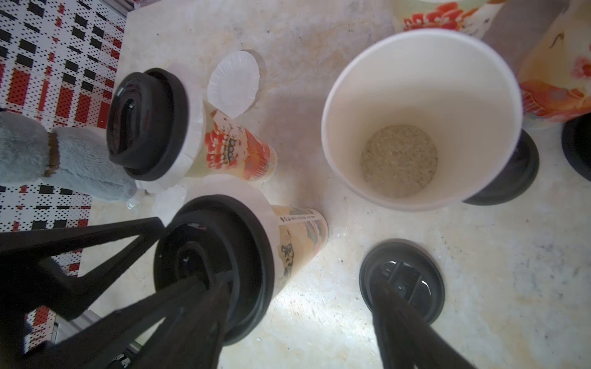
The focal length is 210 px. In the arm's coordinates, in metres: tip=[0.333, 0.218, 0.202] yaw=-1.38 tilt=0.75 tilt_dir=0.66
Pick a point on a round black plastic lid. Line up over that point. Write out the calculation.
Round black plastic lid: pixel (397, 262)
Where the gripper would land: (357, 251)
Gap right in the image ≈ 0.045 m
Gap up in the image ≈ -0.008 m
Image right, in the arm's axes = (cos(yaw), sin(yaw)) = (cos(-1.38), sin(-1.38)) = (0.190, -0.982)
Image up, in the arm's axes = (-sin(yaw), cos(yaw)) = (0.982, 0.190)
Move = gap right × image right + gap up × image up = 0.045 × (0.190, -0.982) + (-0.008) × (0.982, 0.190) = (0.001, -0.046) m
Target = tip + move = (0.333, 0.218) + (0.001, -0.046) = (0.334, 0.172) m
Distance to move = √(0.001² + (-0.046)²) = 0.046 m
Lined up before the move (within 0.02 m)? 0.046 ≥ 0.02, so no
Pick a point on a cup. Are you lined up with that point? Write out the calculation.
Cup: pixel (429, 80)
Where the gripper would land: (357, 251)
Gap right in the image ≈ 0.070 m
Gap up in the image ≈ 0.114 m
Image right, in the arm's axes = (cos(yaw), sin(yaw)) = (cos(-1.38), sin(-1.38)) = (0.190, -0.982)
Image up, in the arm's axes = (-sin(yaw), cos(yaw)) = (0.982, 0.190)
Move = gap right × image right + gap up × image up = 0.070 × (0.190, -0.982) + 0.114 × (0.982, 0.190) = (0.125, -0.047) m
Target = tip + move = (0.333, 0.218) + (0.125, -0.047) = (0.458, 0.171) m
Distance to move = √(0.125² + (-0.047)²) = 0.134 m
Lined up (within 0.02 m)? 0.134 ≥ 0.02, so no
